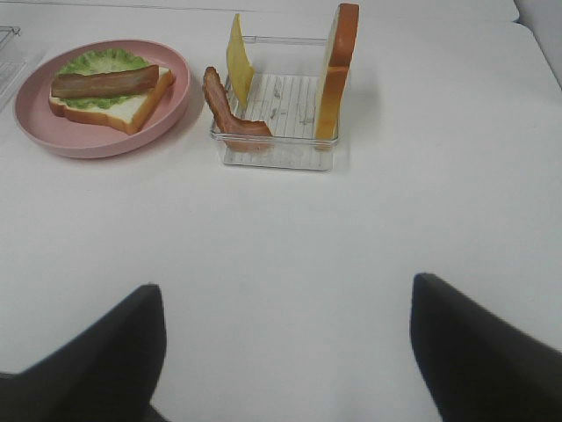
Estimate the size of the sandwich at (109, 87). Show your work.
Real size ≈ 12.9 cm
Opposite edges: (55, 75), (160, 99)
Size in pixels = √((160 − 55)² + (99 − 75)²) = 108 px
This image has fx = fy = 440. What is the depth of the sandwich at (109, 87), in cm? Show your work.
Distance = focal length × real size / size in pixels = 440 × 12.9 / 108 = 52.6 cm
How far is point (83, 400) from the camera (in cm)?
7.4
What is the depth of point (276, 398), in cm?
32.9
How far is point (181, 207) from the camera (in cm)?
44.7
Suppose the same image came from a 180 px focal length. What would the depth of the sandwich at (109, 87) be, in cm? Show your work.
Distance = focal length × real size / size in pixels = 180 × 12.9 / 108 = 21.5 cm
